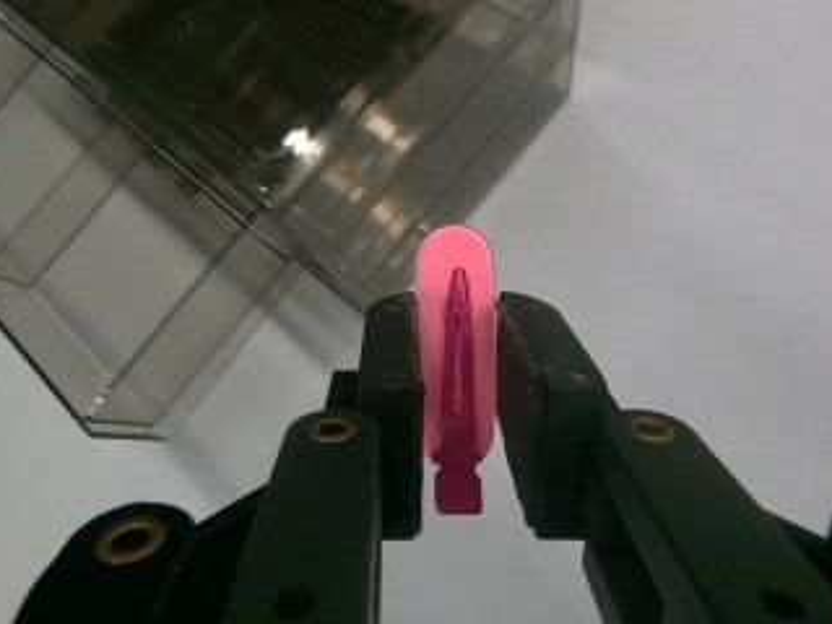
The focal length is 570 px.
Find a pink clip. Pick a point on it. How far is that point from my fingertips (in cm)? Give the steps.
Where the fingertips would meet: at (456, 355), depth ≈ 11.2 cm
Pink clip: at (456, 313), depth ≈ 9.5 cm
Forward = object depth − fingertip depth = 9.5 − 11.2 = -1.7 cm
Right of the fingertips ≈ -0.1 cm
Down from the fingertips ≈ -0.8 cm
Straight-line distance = √(forward² + right² + down²) = √((-1.7)² + (-0.1)² + (-0.8)²) = 1.9 cm
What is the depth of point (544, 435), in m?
0.076
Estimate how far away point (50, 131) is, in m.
0.310
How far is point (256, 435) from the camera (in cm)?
23.4
